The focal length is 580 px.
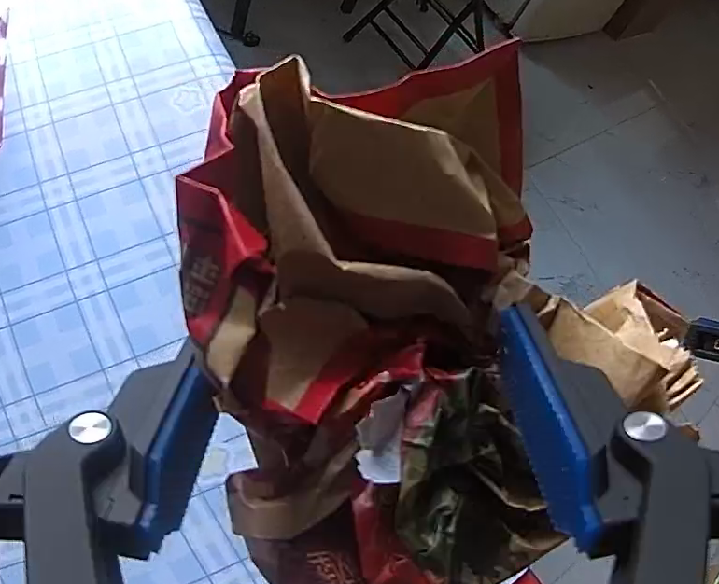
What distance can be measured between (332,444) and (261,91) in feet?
0.22

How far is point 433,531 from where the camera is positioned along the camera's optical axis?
0.334 feet

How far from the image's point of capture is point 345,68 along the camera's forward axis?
1.30 metres

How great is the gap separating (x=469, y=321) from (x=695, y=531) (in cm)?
6.3

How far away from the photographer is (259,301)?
0.10m

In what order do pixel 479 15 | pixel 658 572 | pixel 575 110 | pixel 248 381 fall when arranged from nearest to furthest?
pixel 658 572
pixel 248 381
pixel 479 15
pixel 575 110

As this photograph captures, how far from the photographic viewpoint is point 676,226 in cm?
147.9

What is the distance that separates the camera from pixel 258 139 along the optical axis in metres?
0.10

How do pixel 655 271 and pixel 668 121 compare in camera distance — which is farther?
pixel 668 121

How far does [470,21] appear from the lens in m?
1.52

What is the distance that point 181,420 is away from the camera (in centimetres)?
8.8

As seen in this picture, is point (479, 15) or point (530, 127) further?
point (530, 127)

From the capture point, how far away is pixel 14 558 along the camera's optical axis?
7.67 inches

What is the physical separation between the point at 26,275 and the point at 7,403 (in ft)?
0.20

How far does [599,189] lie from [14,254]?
1457 millimetres

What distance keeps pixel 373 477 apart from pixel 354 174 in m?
0.06

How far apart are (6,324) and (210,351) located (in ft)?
0.63

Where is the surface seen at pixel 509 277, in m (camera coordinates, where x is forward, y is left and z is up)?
(0.118, -0.031, 0.002)

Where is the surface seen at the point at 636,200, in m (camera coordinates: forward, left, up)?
(1.464, -0.775, 0.231)

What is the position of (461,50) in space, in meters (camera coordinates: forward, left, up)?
(1.455, -0.283, 0.652)

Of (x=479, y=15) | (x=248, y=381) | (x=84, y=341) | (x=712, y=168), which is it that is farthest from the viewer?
(x=712, y=168)

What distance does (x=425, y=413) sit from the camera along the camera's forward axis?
10.1 centimetres

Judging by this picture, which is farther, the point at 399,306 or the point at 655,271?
the point at 655,271
